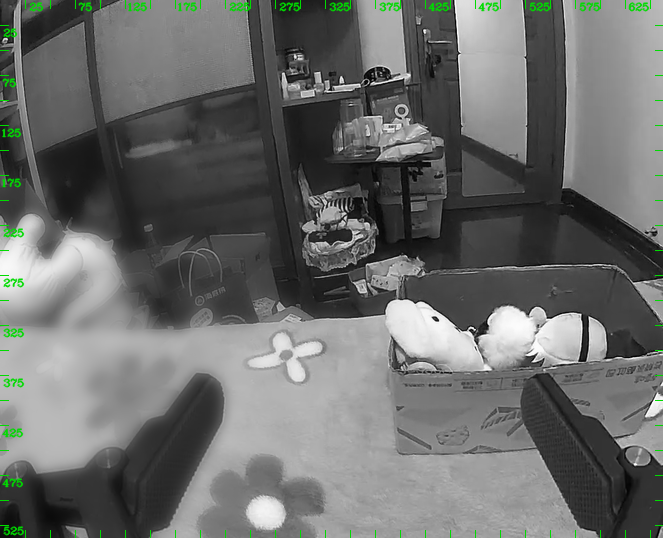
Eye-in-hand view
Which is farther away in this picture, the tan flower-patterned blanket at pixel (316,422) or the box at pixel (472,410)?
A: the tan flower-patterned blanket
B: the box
A
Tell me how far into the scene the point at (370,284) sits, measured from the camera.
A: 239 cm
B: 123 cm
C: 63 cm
B
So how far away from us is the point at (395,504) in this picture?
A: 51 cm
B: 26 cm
B
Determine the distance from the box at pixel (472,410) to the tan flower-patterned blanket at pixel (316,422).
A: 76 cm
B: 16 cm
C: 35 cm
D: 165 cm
B
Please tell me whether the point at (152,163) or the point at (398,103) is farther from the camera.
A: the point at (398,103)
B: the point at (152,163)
A
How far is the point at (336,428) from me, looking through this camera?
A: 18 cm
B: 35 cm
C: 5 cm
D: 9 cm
B
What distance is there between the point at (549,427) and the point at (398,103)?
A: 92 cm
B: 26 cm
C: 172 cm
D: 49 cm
C
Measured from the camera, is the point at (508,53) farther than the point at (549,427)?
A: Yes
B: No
A
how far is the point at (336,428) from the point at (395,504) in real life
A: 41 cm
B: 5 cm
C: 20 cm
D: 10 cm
D
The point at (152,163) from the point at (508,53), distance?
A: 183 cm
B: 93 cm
A
